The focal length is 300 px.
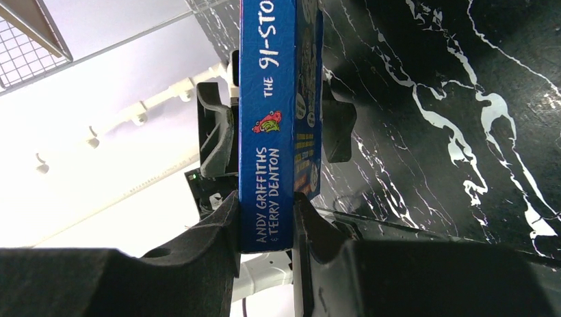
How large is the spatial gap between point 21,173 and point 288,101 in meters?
0.988

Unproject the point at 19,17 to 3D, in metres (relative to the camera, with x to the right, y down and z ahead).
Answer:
(-0.248, -0.134, 0.284)

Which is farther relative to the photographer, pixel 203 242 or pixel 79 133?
pixel 79 133

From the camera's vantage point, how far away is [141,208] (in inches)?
34.46

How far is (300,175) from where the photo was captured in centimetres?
14.1

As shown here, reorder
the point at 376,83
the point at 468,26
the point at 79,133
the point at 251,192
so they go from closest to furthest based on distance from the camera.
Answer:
1. the point at 251,192
2. the point at 468,26
3. the point at 376,83
4. the point at 79,133

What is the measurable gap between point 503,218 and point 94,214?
547mm

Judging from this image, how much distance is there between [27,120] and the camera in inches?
34.54

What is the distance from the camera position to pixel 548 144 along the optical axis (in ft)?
0.470

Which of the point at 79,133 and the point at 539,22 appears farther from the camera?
the point at 79,133

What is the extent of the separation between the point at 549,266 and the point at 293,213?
7.15 inches

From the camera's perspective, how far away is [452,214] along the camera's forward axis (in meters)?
0.246

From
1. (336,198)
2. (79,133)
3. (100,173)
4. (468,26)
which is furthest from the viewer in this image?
(100,173)

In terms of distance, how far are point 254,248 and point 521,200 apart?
0.165 m

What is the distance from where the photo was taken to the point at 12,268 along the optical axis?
3.2 cm

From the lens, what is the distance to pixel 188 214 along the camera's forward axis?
888mm

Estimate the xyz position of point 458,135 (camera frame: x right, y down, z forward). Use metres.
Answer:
(0.118, -0.015, 0.195)

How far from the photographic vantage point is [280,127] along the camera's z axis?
0.118 m

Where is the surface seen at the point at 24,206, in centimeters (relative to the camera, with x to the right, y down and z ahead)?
(-72.1, 13.6, 83.1)

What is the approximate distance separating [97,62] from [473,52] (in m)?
1.041

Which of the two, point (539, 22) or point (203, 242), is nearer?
point (203, 242)

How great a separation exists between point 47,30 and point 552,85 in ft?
1.442

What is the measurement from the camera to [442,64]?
176 mm
